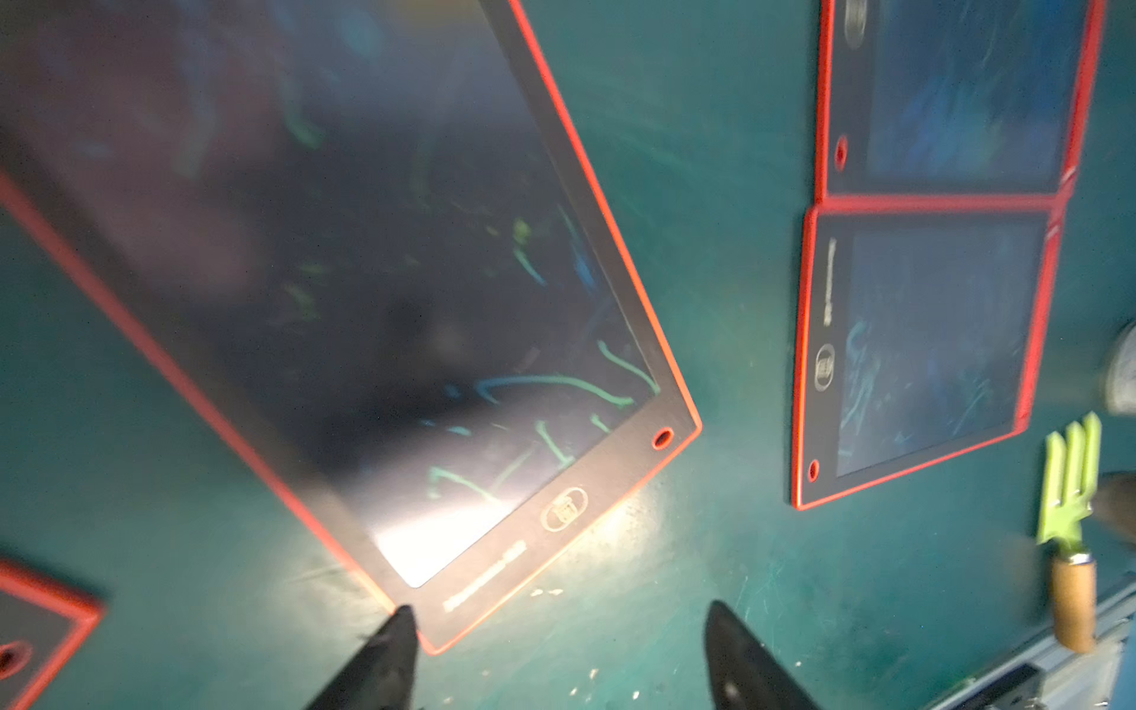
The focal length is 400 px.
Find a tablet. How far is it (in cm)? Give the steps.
Pixel: (309, 186)
Edges: (182, 394), (543, 60)
Size in the image = √((543 − 182)² + (394 − 60)²) = 492 px
True size ≈ 14.8 cm
Distance from the camera = focal length × true size ÷ size in the image = 400 × 14.8 ÷ 492 = 12.0 cm
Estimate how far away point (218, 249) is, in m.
0.112
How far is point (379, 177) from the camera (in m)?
0.123
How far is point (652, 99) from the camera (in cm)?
14.9
